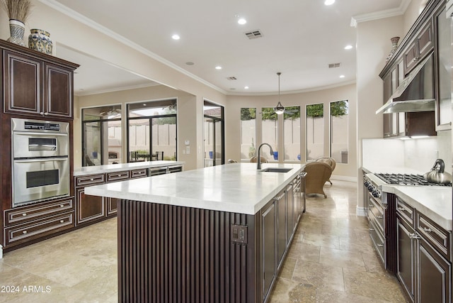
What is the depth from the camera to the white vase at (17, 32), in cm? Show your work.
Opposite edges: (16, 20), (16, 44)
Physical size across the line of sight ≈ 28.9 cm
Apparent size = 44 - 20 = 24 px
Focal length ≈ 230 px
Distance = focal length × physical size / apparent size = 230 × 28.9 / 24 = 277.0 cm
